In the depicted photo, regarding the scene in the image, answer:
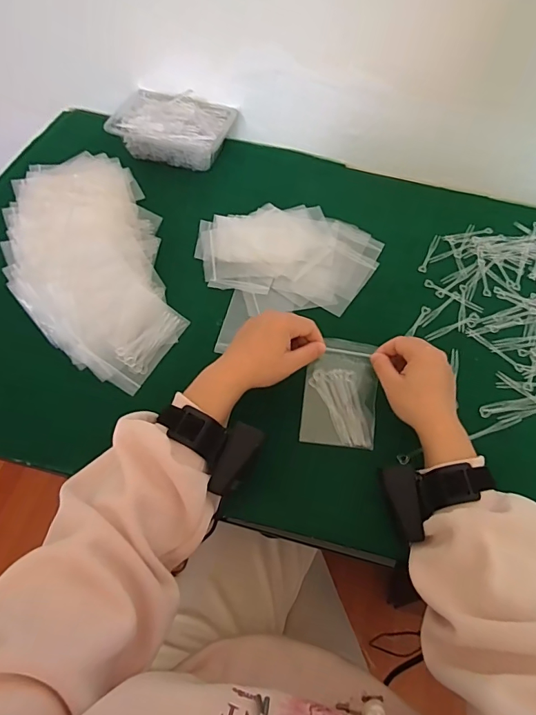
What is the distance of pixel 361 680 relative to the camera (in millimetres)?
417

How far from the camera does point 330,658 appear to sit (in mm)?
438

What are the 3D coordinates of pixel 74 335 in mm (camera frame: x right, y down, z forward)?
(-213, -23, 508)

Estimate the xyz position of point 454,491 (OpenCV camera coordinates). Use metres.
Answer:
(0.169, 0.121, 0.384)

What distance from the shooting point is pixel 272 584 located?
541 millimetres

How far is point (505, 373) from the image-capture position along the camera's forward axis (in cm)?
52.9

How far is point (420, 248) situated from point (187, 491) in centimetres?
48.1

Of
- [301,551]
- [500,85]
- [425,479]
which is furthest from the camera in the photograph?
[500,85]

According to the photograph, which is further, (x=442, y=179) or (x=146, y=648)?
(x=442, y=179)

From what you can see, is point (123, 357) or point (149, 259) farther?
point (149, 259)

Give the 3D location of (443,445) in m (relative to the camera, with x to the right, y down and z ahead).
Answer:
(0.167, 0.083, 0.406)

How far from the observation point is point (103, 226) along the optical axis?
55.8 cm

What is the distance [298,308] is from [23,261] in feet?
1.071

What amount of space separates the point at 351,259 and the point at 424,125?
0.266 metres

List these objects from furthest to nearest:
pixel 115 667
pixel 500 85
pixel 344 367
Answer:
pixel 500 85 > pixel 344 367 > pixel 115 667

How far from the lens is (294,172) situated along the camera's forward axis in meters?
0.725

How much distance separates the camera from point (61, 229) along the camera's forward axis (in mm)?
540

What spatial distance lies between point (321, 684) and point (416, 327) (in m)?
0.419

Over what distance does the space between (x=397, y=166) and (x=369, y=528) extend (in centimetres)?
57.4

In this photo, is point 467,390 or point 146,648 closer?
point 146,648

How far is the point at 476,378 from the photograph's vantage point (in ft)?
1.724

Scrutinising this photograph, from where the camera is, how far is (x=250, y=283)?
0.598m

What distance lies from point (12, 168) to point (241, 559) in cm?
66.3
